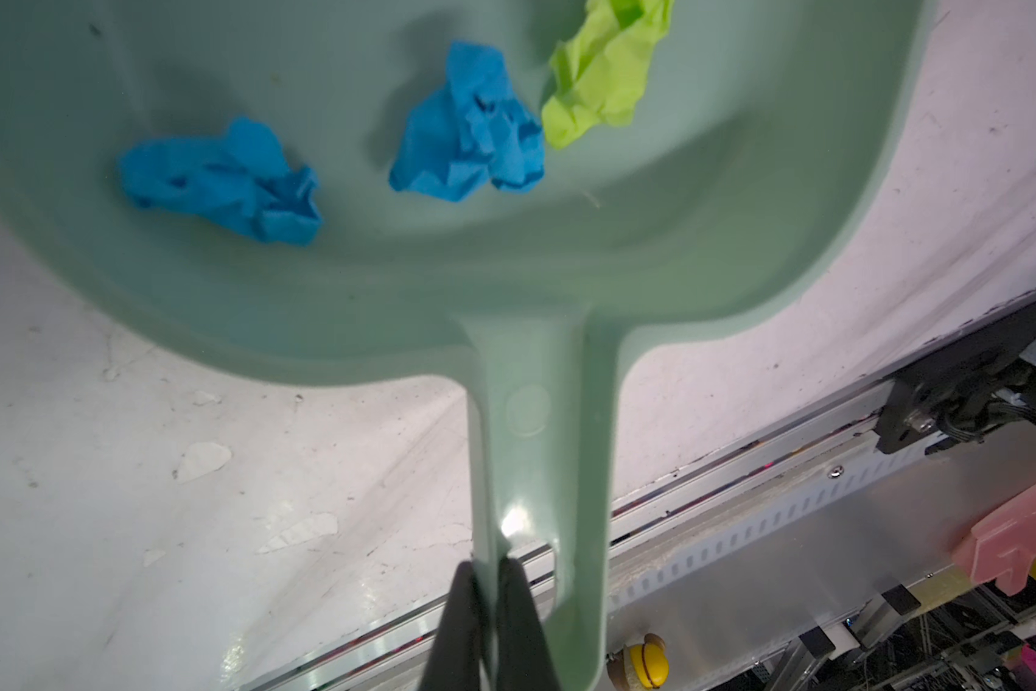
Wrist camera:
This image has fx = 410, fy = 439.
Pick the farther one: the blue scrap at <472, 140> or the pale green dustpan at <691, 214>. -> Probably the pale green dustpan.
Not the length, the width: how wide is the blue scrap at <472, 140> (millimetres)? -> That'd be about 25 millimetres.
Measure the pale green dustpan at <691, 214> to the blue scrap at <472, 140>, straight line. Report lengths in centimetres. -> Roughly 6.0 centimetres in a straight line.
